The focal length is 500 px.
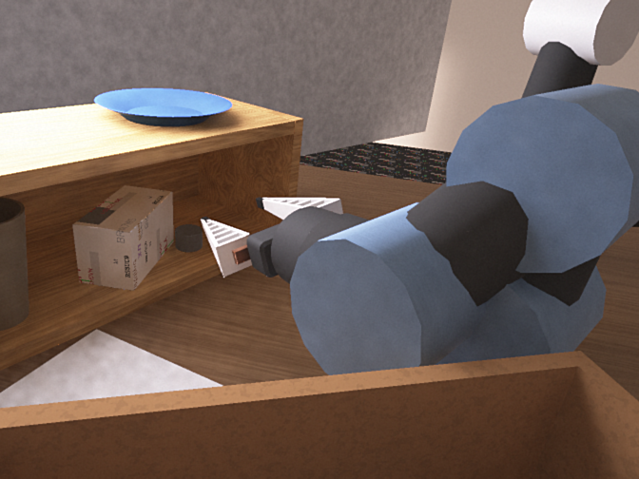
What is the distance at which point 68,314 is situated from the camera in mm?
502

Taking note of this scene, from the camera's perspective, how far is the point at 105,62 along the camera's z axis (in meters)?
2.605

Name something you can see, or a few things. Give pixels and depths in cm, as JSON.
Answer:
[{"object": "box", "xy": [124, 237], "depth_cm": 52.4}, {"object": "plate", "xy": [164, 105], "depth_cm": 64.2}, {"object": "cylinder", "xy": [188, 238], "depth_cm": 63.8}]

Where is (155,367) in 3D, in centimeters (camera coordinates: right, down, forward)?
(-15.7, 12.2, 47.0)

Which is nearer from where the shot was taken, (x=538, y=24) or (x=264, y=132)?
(x=538, y=24)

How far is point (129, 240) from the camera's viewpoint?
20.67 inches

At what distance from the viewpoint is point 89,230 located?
524 mm

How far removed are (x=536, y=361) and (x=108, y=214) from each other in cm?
46.2

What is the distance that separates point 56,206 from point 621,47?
2.093ft

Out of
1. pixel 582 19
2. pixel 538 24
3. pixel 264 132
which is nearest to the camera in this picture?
pixel 582 19

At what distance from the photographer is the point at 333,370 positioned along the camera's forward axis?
313mm

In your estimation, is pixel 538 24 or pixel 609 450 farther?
pixel 538 24

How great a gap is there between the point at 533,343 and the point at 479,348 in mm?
35

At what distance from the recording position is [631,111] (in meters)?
0.285

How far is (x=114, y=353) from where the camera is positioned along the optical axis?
1.577 ft

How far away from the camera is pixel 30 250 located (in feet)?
1.990

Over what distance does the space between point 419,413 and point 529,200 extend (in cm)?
12.8

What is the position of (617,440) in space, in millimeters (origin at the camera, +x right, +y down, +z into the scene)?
(140, 95, 247)
